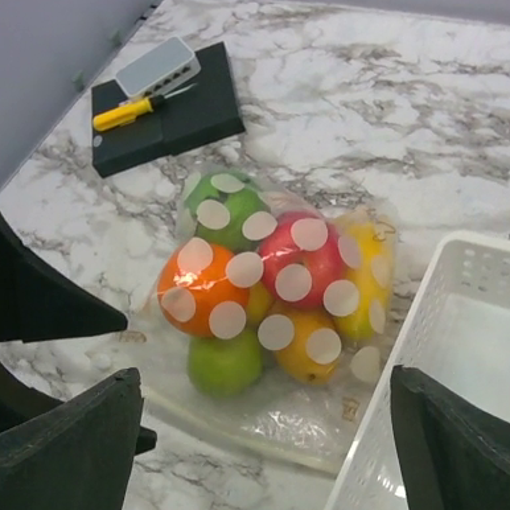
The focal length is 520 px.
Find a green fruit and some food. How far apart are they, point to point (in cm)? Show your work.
Green fruit: pixel (223, 366), depth ≈ 43.2 cm
Food: pixel (300, 254), depth ≈ 40.4 cm
Offset across the image ≈ 11.0 cm
Depth offset = 43.2 - 40.4 = 2.8 cm
Total distance = √(offset across the image² + depth offset²) = √(11.0² + 2.8²) = 11.4 cm
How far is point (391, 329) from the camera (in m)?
0.48
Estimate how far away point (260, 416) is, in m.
0.47
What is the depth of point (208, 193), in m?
0.44
